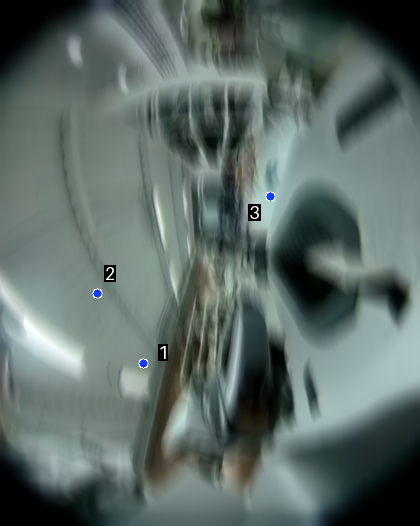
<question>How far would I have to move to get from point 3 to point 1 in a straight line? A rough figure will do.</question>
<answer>I'd say 4.2 m.</answer>
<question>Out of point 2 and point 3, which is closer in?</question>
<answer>Point 3 is closer.</answer>
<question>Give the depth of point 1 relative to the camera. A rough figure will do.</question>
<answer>Approximately 2.5 m.</answer>
